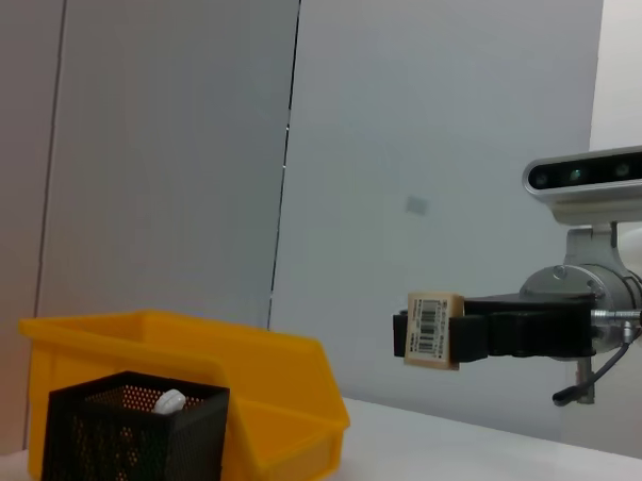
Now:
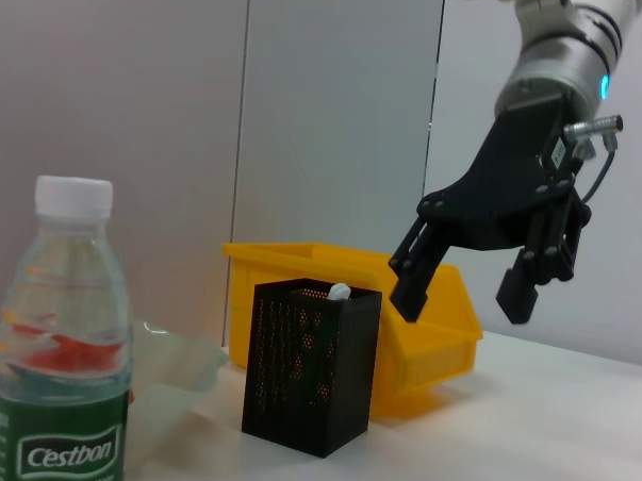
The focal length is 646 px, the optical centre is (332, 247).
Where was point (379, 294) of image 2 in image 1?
[226, 391]
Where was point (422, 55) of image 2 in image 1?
[274, 98]
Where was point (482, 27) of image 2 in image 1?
[337, 72]
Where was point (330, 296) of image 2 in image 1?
[159, 408]
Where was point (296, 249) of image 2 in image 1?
[123, 321]
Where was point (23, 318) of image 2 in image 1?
out of view
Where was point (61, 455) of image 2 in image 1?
out of view
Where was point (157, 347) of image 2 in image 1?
out of view
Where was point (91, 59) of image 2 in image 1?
out of view
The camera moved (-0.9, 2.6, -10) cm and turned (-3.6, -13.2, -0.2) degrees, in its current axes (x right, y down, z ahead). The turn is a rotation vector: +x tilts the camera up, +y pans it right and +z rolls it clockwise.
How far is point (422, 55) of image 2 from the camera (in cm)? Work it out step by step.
Same point in image 1: (274, 98)
Lens distortion: small
With the camera's turn undone = (274, 98) rotated by (3.6, 13.2, 0.2) degrees = (425, 53)
Shift in x = 425 − 422 = 3 px, too small to triangulate
Depth by eye ≈ 97.0 cm
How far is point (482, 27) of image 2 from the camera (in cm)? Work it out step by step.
Same point in image 1: (337, 72)
Lens distortion: small
With the camera's turn undone = (337, 72) rotated by (3.6, 13.2, 0.2) degrees = (491, 22)
Shift in x = 491 − 482 = 9 px, too small to triangulate
Depth by eye ≈ 96.6 cm
